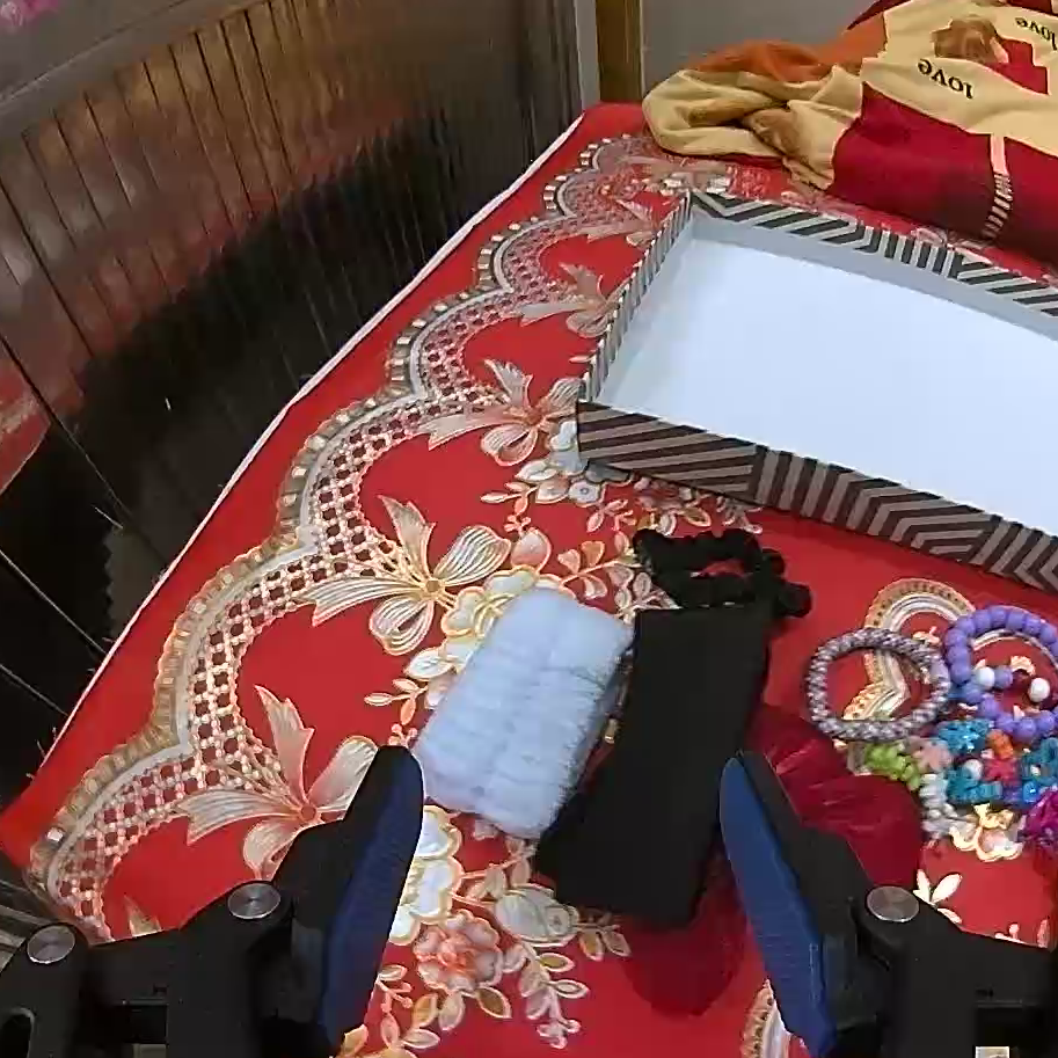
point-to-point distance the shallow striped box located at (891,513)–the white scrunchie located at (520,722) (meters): 0.172
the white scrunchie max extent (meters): 0.079
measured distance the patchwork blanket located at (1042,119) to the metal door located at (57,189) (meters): 0.719
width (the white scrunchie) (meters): 0.049
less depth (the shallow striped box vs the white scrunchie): white scrunchie
